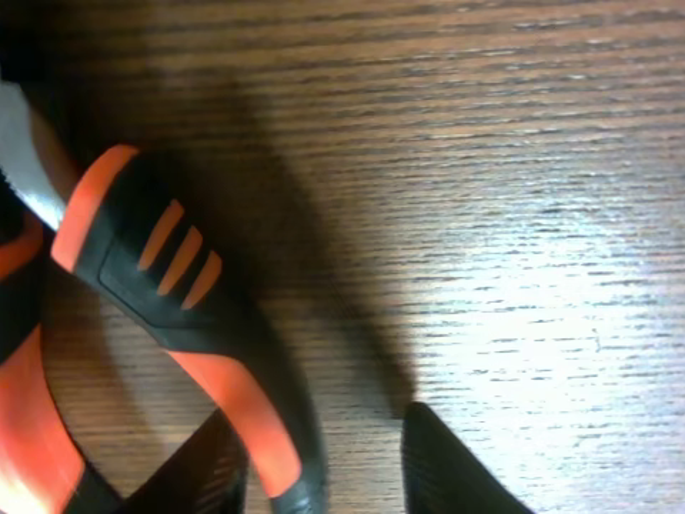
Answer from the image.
depth from camera for point (548, 74)
[cm]
Answer:
7.1 cm
camera to point (264, 317) distance pls
[cm]
Answer:
8.7 cm
i need the depth for point (39, 394)
[cm]
Answer:
8.0 cm
Report the depth value at point (457, 94). [cm]
Answer:
7.1 cm
For this image, determine the depth of point (134, 156). [cm]
Answer:
6.4 cm
So how far away from us is point (630, 396) in this picture? [cm]
Answer:
10.0 cm
Measure point (39, 394) to point (630, 396), straight line. [cm]
Answer:
11.7 cm
